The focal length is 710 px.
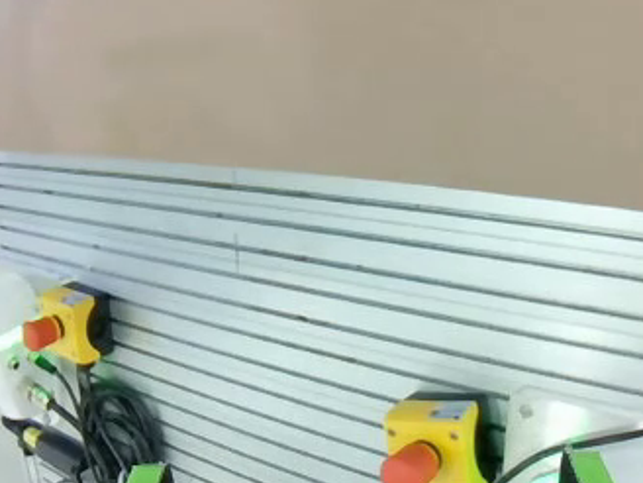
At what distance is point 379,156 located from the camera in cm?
42.9

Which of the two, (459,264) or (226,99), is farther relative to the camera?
(459,264)

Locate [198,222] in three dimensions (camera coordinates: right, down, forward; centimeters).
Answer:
(-12.6, -2.0, 72.7)

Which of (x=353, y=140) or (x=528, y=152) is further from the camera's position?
(x=353, y=140)

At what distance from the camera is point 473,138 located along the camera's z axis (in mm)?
392

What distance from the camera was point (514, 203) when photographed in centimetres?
52.8

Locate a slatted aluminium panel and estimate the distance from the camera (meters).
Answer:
(375, 275), 0.618 meters

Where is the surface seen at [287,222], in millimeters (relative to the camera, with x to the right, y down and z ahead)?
(-32, -17, 660)

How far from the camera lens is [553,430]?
0.55 m

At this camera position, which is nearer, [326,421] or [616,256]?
[616,256]

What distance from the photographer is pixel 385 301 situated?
2.023 feet

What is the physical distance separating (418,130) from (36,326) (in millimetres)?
572

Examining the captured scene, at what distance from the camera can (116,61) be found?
0.54 metres

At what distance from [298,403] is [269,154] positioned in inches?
12.70

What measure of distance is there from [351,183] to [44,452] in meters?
0.68

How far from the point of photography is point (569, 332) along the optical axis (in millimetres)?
524

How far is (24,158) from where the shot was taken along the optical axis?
0.89 metres

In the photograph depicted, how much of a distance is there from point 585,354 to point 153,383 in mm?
527
